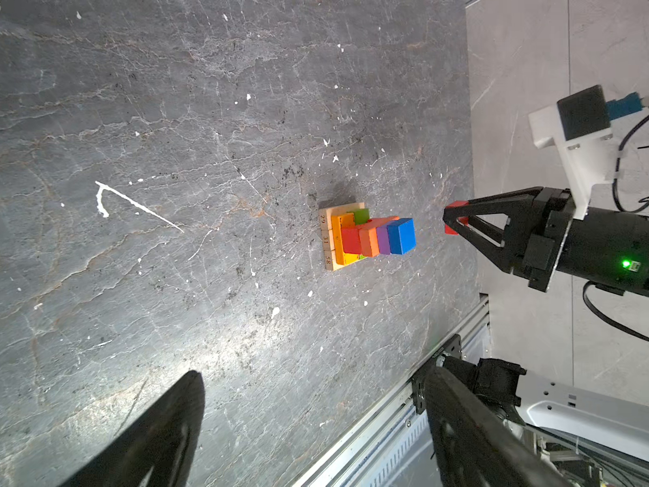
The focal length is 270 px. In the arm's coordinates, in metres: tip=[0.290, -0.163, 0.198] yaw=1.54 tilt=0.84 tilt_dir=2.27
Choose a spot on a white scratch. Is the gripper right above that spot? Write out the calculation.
White scratch: pixel (102, 186)
Going straight down, the gripper lands at: (175, 302)
Offset right in the image ≈ -0.053 m
Offset up in the image ≈ 0.086 m
Image right, in the arm's axes = (cos(yaw), sin(yaw)) = (cos(1.54), sin(1.54)) = (0.031, 1.000)
Image up, in the arm's axes = (-sin(yaw), cos(yaw)) = (-1.000, 0.031)
Move = offset right · image right + offset up · image up = -0.053 · (0.031, 1.000) + 0.086 · (-1.000, 0.031) = (-0.088, -0.050) m
Goal = tip + move = (0.290, -0.163) + (-0.088, -0.050) = (0.202, -0.213) m
Distance to move = √((-0.088)² + (-0.050)²) = 0.101 m
Lined up (within 0.02 m)? 0.101 ≥ 0.02, so no
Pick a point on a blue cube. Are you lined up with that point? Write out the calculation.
Blue cube: pixel (399, 227)
Going straight down, the gripper lands at: (175, 302)
Offset right in the image ≈ 0.186 m
Offset up in the image ≈ 0.063 m
Image right, in the arm's axes = (cos(yaw), sin(yaw)) = (cos(1.54), sin(1.54)) = (0.031, 1.000)
Image up, in the arm's axes = (-sin(yaw), cos(yaw)) = (-1.000, 0.031)
Move = offset right · image right + offset up · image up = 0.186 · (0.031, 1.000) + 0.063 · (-1.000, 0.031) = (-0.057, 0.188) m
Goal = tip + move = (0.290, -0.163) + (-0.057, 0.188) = (0.233, 0.025) m
Distance to move = √((-0.057)² + 0.188²) = 0.196 m
Lined up (within 0.02 m)? 0.196 ≥ 0.02, so no
